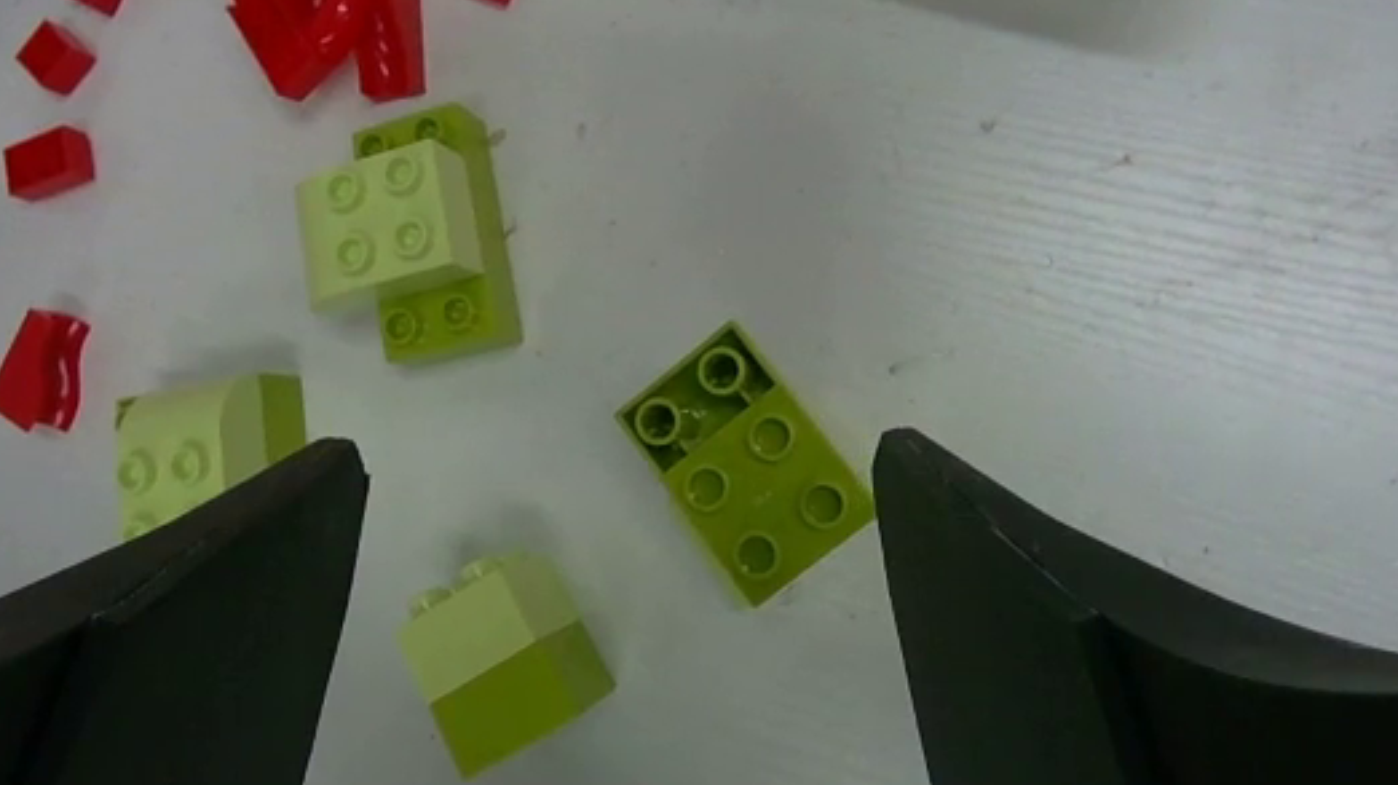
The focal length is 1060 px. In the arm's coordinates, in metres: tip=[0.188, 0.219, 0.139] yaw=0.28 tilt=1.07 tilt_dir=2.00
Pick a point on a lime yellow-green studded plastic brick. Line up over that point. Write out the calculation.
Lime yellow-green studded plastic brick: pixel (759, 483)
Spot straight below the gripper: (712, 467)
Error right in the image ≈ 0.008 m
Error up in the image ≈ -0.003 m
Image right, in the arm's axes = (cos(yaw), sin(yaw)) = (cos(0.28), sin(0.28)) = (0.961, 0.276)
Image up, in the arm's axes = (-sin(yaw), cos(yaw)) = (-0.276, 0.961)
Move = error right * image right + error up * image up = 0.008 * (0.961, 0.276) + (-0.003) * (-0.276, 0.961) = (0.009, -0.001) m
New position = tip + move = (0.188, 0.219) + (0.009, -0.001) = (0.197, 0.218) m
Length of the move = sqrt(0.009^2 + (-0.001)^2) = 0.009 m
Already lined up (within 0.02 m)? 0.009 < 0.02, so yes
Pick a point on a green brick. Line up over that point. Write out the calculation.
Green brick: pixel (429, 325)
Spot straight below the gripper: (712, 467)
Error right in the image ≈ -0.081 m
Error up in the image ≈ 0.038 m
Image right, in the arm's axes = (cos(yaw), sin(yaw)) = (cos(0.28), sin(0.28)) = (0.961, 0.276)
Image up, in the arm's axes = (-sin(yaw), cos(yaw)) = (-0.276, 0.961)
Move = error right * image right + error up * image up = -0.081 * (0.961, 0.276) + 0.038 * (-0.276, 0.961) = (-0.088, 0.014) m
New position = tip + move = (0.188, 0.219) + (-0.088, 0.014) = (0.100, 0.233) m
Length of the move = sqrt((-0.088)^2 + 0.014^2) = 0.089 m
Already lined up (within 0.02 m)? 0.089 >= 0.02, so no
